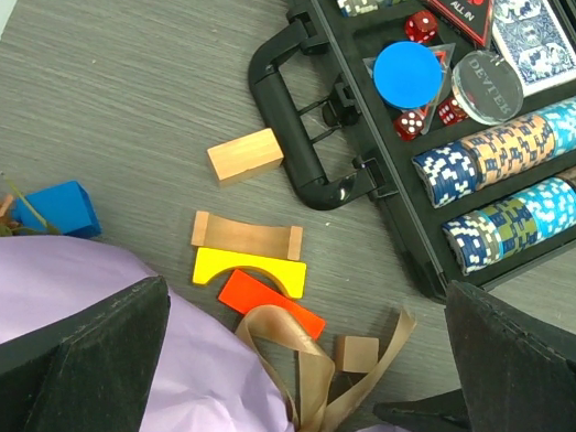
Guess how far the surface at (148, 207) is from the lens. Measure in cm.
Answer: Depth: 35.1 cm.
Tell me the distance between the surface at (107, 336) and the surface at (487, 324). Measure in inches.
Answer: Somewhere around 3.5 in.
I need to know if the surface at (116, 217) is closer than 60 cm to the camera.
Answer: Yes.
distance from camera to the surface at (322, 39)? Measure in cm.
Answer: It's about 34.5 cm away.
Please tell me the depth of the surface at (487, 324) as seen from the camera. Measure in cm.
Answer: It's 11.1 cm away.
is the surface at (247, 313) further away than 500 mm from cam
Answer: No.
